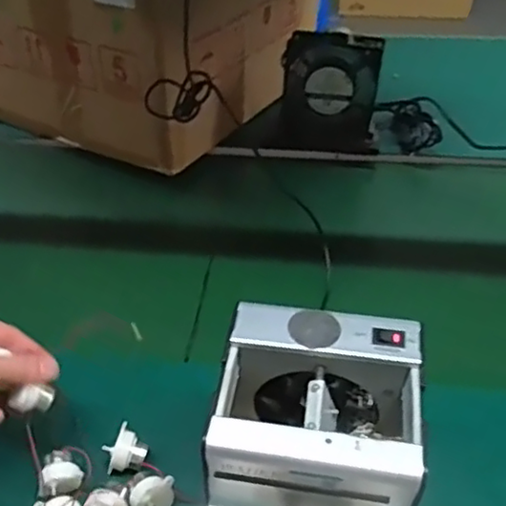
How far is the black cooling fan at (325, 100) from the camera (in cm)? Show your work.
Edges: (333, 32), (333, 152)
Real span: about 16.1 cm
Span in the image = 152 - 32 = 120 px
Focal length: about 640 px
Distance from the camera = focal length * real span / span in the image = 640 * 16.1 / 120 = 85.9 cm
